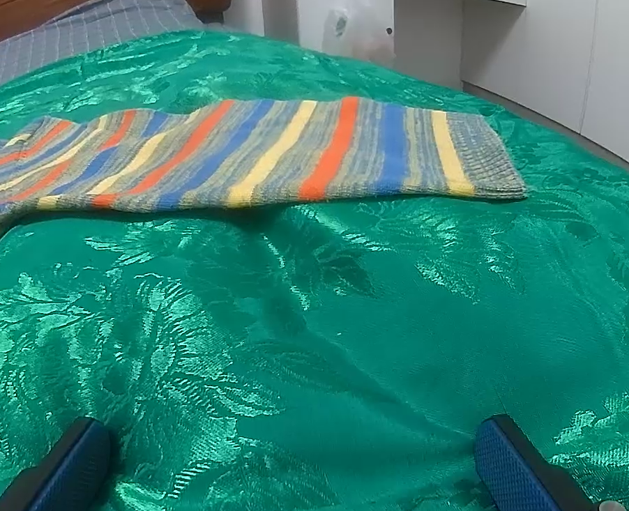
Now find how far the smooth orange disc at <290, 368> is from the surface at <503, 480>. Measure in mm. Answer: no smooth orange disc in this image
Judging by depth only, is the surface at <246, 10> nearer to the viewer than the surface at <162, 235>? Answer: no
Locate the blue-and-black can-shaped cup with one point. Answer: not in view
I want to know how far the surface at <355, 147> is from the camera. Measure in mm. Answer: 212 mm
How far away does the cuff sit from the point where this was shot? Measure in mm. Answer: 194 mm
